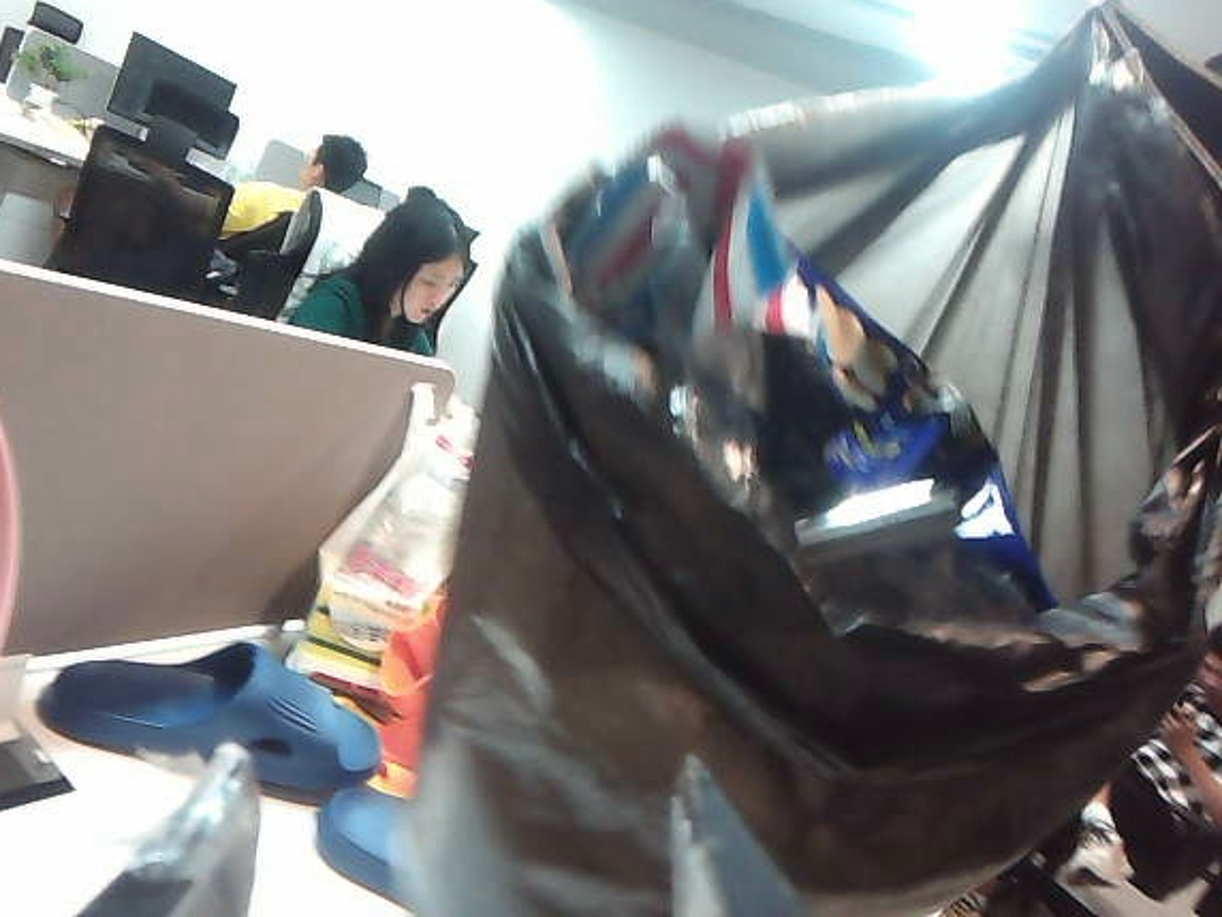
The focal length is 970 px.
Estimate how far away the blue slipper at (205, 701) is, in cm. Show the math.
True size ~ 26.7 cm
Edges: (69, 668), (376, 743)
Size in pixels = sqrt((376 - 69)**2 + (743 - 668)**2) = 316 px
Depth = focal length * true size / size in pixels = 970 * 26.7 / 316 = 82.0 cm
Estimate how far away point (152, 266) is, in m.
3.343
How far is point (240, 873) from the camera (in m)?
0.092
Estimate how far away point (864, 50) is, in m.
4.967
